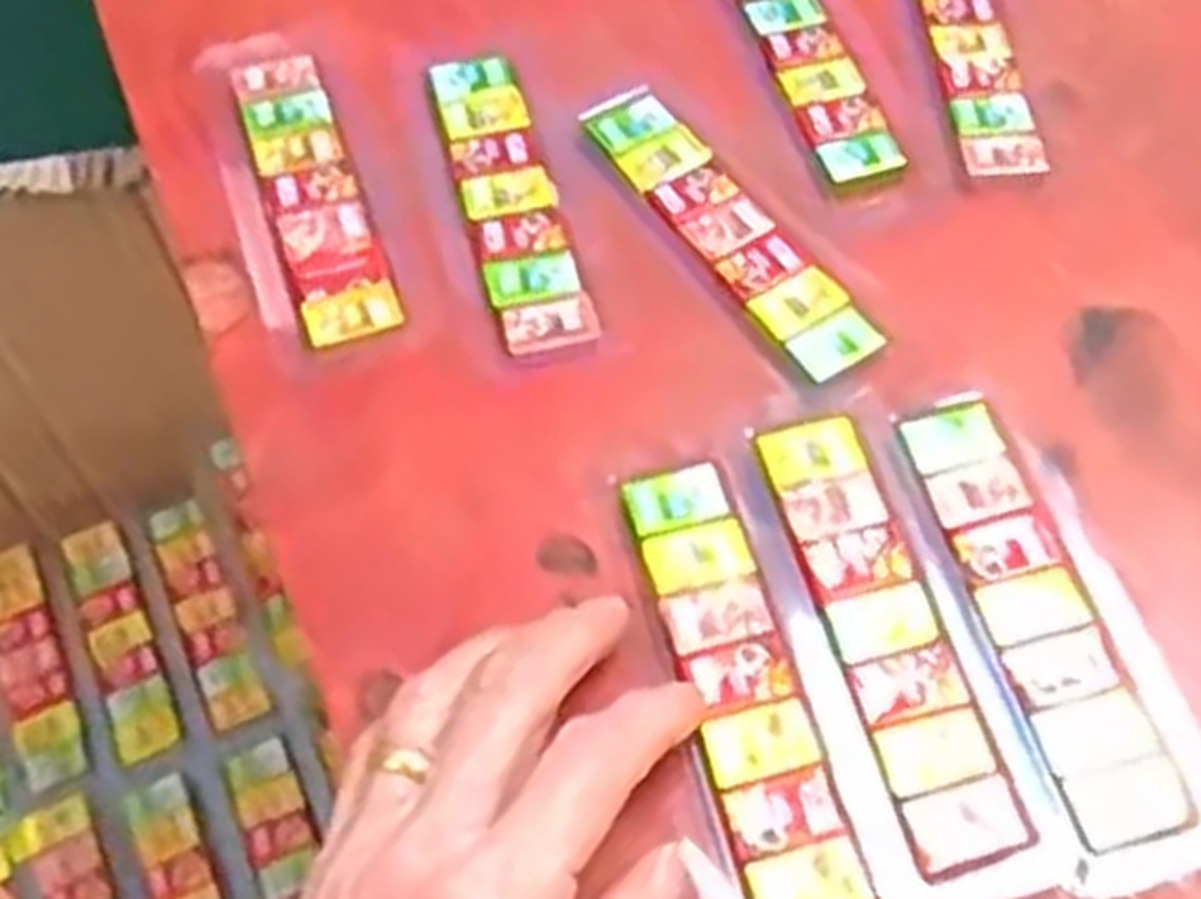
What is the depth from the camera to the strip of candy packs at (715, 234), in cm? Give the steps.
Edges: (604, 102), (856, 365)
Real size across the line of sight ≈ 10.7 cm
Apparent size = √((856 − 604)² + (365 − 102)²) = 364 px
Focal length ≈ 1460 px
Distance from the camera = focal length × real size ÷ apparent size = 1460 × 10.7 ÷ 364 = 42.9 cm
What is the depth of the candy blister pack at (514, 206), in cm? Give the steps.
Edges: (463, 60), (555, 350)
Real size across the line of sight ≈ 9.0 cm
Apparent size = √((555 − 463)² + (350 − 60)²) = 304 px
Distance from the camera = focal length × real size ÷ apparent size = 1460 × 9.0 ÷ 304 = 43.2 cm
